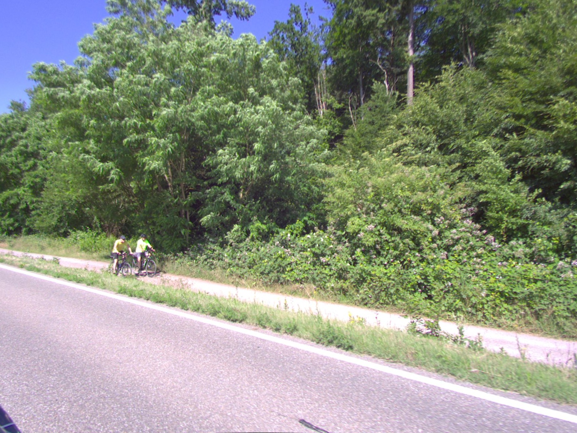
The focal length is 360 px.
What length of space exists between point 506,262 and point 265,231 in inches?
353

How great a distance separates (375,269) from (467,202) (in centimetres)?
501

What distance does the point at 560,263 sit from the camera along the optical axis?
10.3 meters

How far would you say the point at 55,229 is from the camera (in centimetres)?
2992

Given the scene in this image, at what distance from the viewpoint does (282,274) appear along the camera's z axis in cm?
1267

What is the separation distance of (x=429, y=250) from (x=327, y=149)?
5.97 m

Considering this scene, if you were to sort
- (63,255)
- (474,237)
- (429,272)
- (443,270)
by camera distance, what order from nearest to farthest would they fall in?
1. (429,272)
2. (443,270)
3. (474,237)
4. (63,255)

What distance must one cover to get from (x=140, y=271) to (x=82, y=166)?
212 inches

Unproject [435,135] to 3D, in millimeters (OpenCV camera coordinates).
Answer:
(6328, -3398, 16099)

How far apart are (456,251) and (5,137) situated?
39.5 metres

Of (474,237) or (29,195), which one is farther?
(29,195)

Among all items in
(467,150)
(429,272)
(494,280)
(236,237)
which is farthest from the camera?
(236,237)

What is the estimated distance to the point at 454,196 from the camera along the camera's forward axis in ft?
40.2

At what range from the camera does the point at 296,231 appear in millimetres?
16660

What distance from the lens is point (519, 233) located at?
1178 cm

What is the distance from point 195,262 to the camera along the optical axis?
15360mm

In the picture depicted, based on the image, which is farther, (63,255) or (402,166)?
(63,255)

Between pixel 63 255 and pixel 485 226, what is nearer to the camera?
pixel 485 226

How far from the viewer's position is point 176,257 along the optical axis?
1744 cm

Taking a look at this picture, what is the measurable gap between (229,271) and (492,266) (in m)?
9.23

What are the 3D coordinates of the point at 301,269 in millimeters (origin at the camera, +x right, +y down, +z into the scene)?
(445, 1873, 13202)

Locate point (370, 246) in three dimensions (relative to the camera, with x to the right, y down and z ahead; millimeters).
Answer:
(2709, 972, 12247)

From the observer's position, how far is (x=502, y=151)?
13331 millimetres
